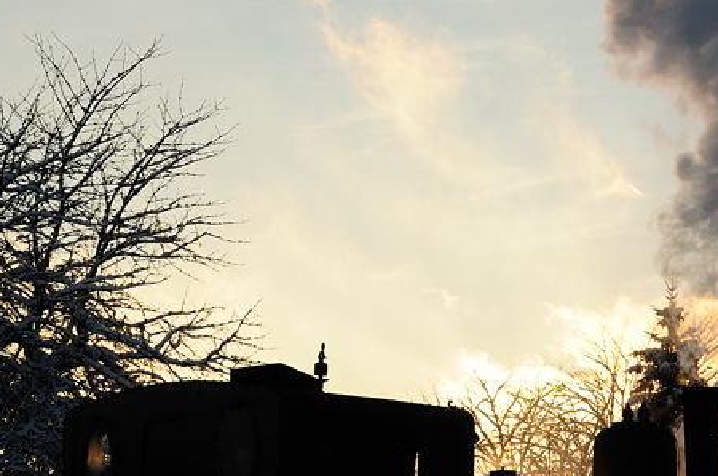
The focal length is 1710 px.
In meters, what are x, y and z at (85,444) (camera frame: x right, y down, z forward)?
(-2.03, 1.54, 12.80)

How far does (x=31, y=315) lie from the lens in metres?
28.7

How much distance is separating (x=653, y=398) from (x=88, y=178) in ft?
89.9

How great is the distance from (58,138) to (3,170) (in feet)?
4.10

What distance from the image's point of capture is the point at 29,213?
96.7 ft

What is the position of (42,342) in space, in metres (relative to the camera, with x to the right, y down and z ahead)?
(-5.15, 1.71, 28.27)

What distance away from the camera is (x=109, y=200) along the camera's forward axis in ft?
99.9

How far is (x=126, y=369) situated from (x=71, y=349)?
116 centimetres

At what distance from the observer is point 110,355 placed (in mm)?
28974

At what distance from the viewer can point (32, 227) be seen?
29.4 metres

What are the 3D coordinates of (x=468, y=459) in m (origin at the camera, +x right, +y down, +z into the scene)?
(0.78, 1.57, 12.13)

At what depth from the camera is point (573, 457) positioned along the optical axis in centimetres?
5786

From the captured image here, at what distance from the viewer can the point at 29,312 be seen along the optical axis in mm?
28911

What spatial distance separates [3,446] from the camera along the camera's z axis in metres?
27.0

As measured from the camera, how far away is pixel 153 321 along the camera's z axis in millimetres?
29685
